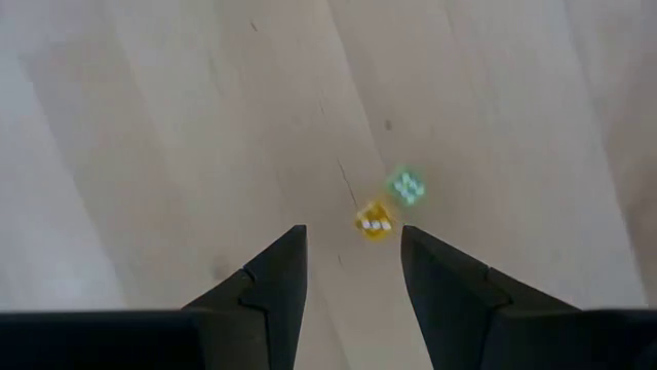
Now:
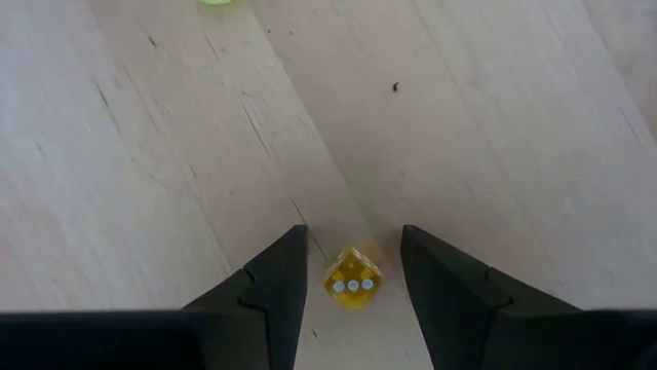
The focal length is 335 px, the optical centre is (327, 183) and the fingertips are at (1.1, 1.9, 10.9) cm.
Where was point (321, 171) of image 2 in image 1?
[361, 142]
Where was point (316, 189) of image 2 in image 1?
[355, 155]
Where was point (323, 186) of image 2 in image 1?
[360, 153]
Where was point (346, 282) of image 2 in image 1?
[370, 222]
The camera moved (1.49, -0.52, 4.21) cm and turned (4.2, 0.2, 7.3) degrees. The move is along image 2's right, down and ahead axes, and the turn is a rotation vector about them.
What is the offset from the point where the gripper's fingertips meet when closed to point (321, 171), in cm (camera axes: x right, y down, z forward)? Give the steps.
In image 1: (361, 142)
Lens distortion: small
With the camera's turn undone = (361, 142) rotated by (-4.2, -0.2, -7.3) degrees = (356, 163)
Disparity in x = 356 - 321 = 35 px
Pixels from centre = 356 - 327 = 29 px
Depth = (focal length · move right - pixels from centre · move ahead) / disparity = (335 · 1.49 - 29 · 4.21) / 35 = (499.15 - 122.09) / 35 = 377.06 / 35 = 10.8 cm
Right of the camera = (x - centre x) · depth / focal length = (321 - 327) · 10.8 / 335 = -0.2 cm
Down from the camera = (y - centre y) · depth / focal length = (171 - 183) · 10.8 / 335 = -0.4 cm
Offset = (right, down, depth) - fingertips = (-0.2, -0.4, 10.8) - (1.1, 1.9, 10.9) = (-1.3, -2.3, -0.1) cm
Between the fingers? no
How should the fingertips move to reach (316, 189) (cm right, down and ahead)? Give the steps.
In image 1: (355, 155)
Lens distortion: small
With the camera's turn undone = (355, 155) rotated by (-4.2, -0.2, -7.3) degrees = (352, 176)
Disparity in x = 352 - 316 = 36 px
Pixels from centre = 352 - 327 = 25 px
Depth = (focal length · move right - pixels from centre · move ahead) / disparity = (335 · 1.49 - 25 · 4.21) / 36 = (499.15 - 105.25) / 36 = 393.9 / 36 = 10.9 cm
Right of the camera = (x - centre x) · depth / focal length = (316 - 327) · 10.9 / 335 = -0.4 cm
Down from the camera = (y - centre y) · depth / focal length = (189 - 183) · 10.9 / 335 = 0.2 cm
Offset = (right, down, depth) - fingertips = (-0.4, 0.2, 10.9) - (1.1, 1.9, 10.9) = (-1.5, -1.7, 0.0) cm
Between the fingers? maybe
